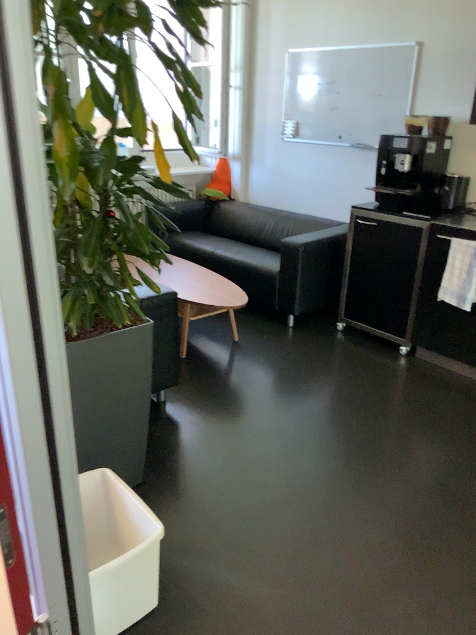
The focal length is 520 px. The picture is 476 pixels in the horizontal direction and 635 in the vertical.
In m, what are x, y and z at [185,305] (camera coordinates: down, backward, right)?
(-0.03, -3.16, -0.31)

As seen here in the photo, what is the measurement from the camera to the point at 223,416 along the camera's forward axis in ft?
8.96

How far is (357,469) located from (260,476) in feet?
1.45

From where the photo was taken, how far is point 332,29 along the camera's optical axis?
401cm

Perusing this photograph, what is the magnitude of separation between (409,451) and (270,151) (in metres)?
3.13

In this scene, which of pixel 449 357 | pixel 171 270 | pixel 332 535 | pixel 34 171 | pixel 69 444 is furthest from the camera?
pixel 171 270

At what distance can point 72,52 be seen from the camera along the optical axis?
5.44 ft

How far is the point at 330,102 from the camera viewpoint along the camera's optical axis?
4137 mm

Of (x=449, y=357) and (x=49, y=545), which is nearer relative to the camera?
(x=49, y=545)

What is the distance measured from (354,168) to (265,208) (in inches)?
41.6

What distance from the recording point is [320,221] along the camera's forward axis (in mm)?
4469

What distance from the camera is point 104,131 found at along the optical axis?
5.87ft

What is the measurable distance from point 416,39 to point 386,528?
312 cm

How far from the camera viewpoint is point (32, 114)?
0.80 meters

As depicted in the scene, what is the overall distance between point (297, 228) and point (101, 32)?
2794 mm

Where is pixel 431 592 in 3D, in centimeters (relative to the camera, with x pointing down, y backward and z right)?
(95, -176, 65)

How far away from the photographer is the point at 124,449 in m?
2.09

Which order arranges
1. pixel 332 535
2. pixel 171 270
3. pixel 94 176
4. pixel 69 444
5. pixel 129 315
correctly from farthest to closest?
pixel 171 270 > pixel 332 535 > pixel 129 315 > pixel 94 176 > pixel 69 444

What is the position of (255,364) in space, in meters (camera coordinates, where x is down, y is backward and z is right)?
(0.34, -3.28, 0.11)

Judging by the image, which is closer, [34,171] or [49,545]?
[34,171]

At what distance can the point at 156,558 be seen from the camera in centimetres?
168

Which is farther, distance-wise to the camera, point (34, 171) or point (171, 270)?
point (171, 270)

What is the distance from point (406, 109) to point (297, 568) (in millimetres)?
3105
